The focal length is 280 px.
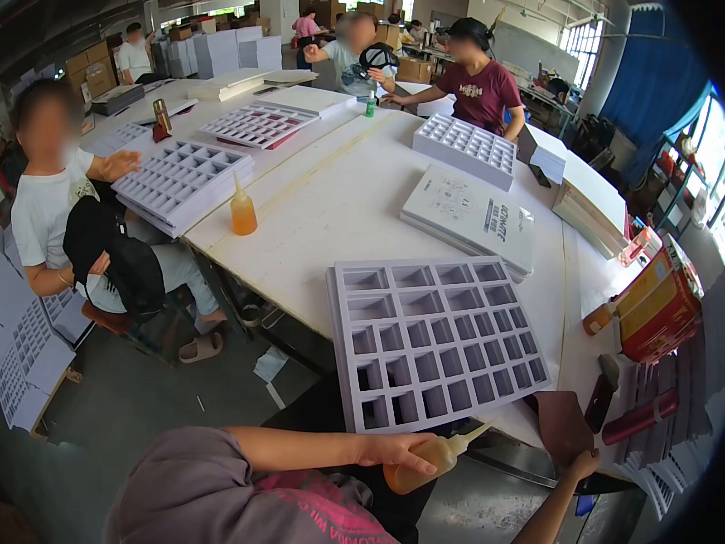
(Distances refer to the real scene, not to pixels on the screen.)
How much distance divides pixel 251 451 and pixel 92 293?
750 mm

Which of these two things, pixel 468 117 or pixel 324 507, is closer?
pixel 324 507

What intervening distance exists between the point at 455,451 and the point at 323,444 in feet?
0.599

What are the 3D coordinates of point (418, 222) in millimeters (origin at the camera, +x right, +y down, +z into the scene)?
(157, -135, 754)

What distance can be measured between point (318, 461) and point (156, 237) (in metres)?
1.004

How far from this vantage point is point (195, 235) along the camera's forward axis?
2.063 feet

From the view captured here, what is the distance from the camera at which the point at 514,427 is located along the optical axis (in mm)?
458

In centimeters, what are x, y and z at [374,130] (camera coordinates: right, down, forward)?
(6.7, -62.1, 112.1)

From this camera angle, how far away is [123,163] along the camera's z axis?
1.527 ft

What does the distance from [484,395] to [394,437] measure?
207 millimetres

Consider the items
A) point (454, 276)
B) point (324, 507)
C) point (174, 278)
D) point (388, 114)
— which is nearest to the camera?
point (324, 507)

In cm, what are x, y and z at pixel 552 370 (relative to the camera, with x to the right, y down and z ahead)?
(48.1, 24.1, 54.2)

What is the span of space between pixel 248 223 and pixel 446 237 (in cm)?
52.2

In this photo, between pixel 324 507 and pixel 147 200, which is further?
pixel 147 200

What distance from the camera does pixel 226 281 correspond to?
883 millimetres

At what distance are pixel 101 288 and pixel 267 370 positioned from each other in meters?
0.788

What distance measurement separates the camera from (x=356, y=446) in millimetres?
324

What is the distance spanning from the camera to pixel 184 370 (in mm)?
1040

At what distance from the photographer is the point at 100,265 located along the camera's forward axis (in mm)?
424

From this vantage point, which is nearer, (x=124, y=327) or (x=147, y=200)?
(x=147, y=200)

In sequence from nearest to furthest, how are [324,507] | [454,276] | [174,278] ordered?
[324,507], [454,276], [174,278]

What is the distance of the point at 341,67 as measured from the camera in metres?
1.351

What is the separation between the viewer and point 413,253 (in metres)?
0.702
